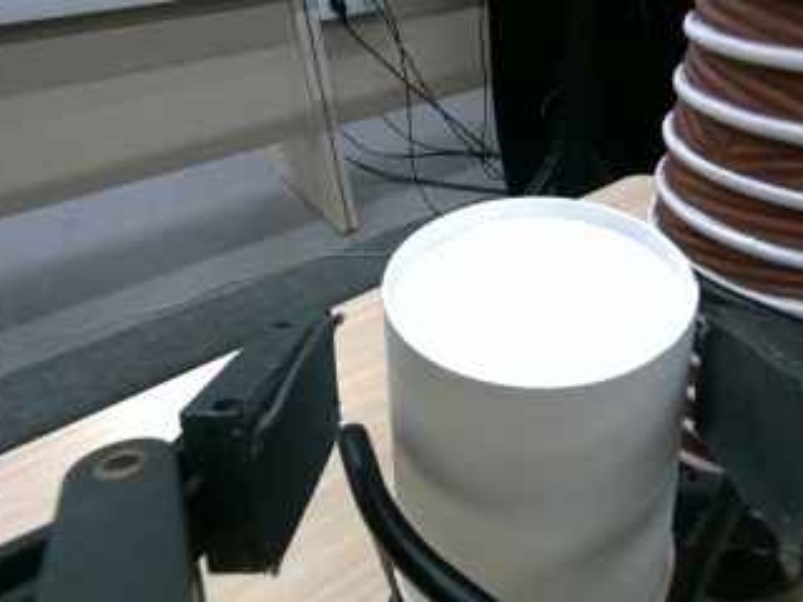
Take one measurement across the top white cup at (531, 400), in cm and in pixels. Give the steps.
Real span ~ 4.7 cm
Endpoints: (390, 400), (683, 400)
Span in pixels = 683 - 390 = 293 px
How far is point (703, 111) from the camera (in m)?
0.134
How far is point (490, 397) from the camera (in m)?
0.076
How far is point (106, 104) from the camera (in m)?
1.141
